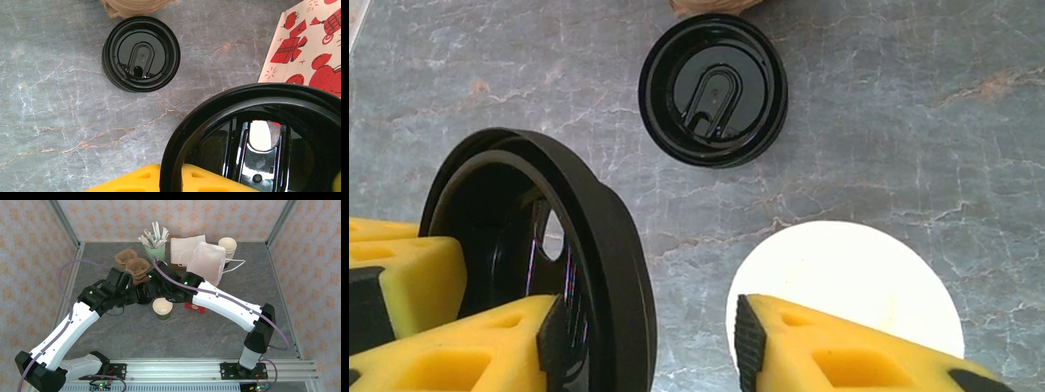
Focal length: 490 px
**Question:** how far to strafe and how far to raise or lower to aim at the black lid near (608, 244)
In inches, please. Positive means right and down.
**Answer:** -0.3, -0.5

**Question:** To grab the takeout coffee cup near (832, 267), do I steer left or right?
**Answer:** right

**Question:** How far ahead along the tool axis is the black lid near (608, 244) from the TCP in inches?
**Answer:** 0.2

